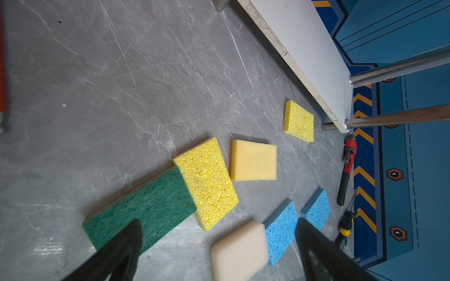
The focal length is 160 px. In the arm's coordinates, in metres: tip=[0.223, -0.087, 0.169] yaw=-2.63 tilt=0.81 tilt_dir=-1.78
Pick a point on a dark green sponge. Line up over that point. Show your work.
Dark green sponge: pixel (160, 203)
Where the gripper would land: (160, 189)
Error right in the picture ≈ -0.001 m
Error up in the picture ≈ -0.017 m
Picture right, in the arm's axes = (cos(yaw), sin(yaw)) = (cos(-2.63), sin(-2.63)) = (-0.872, -0.490)
Picture up, in the arm's axes = (-sin(yaw), cos(yaw)) = (0.490, -0.872)
Move = error right × picture right + error up × picture up = -0.001 × (-0.872, -0.490) + (-0.017) × (0.490, -0.872) = (-0.007, 0.015) m
New position = tip + move = (0.223, -0.087) + (-0.007, 0.015) = (0.216, -0.072) m
Length of the move = √((-0.007)² + 0.015²) = 0.017 m
Already lined up (within 0.02 m)? 0.017 < 0.02, so yes
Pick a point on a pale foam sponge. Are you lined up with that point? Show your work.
Pale foam sponge: pixel (239, 254)
Where the gripper would land: (160, 189)
Error right in the picture ≈ 0.131 m
Error up in the picture ≈ -0.112 m
Picture right, in the arm's axes = (cos(yaw), sin(yaw)) = (cos(-2.63), sin(-2.63)) = (-0.872, -0.490)
Picture up, in the arm's axes = (-sin(yaw), cos(yaw)) = (0.490, -0.872)
Move = error right × picture right + error up × picture up = 0.131 × (-0.872, -0.490) + (-0.112) × (0.490, -0.872) = (-0.169, 0.033) m
New position = tip + move = (0.223, -0.087) + (-0.169, 0.033) = (0.054, -0.054) m
Length of the move = √((-0.169)² + 0.033²) = 0.172 m
Lined up (within 0.02 m)? 0.172 ≥ 0.02, so no
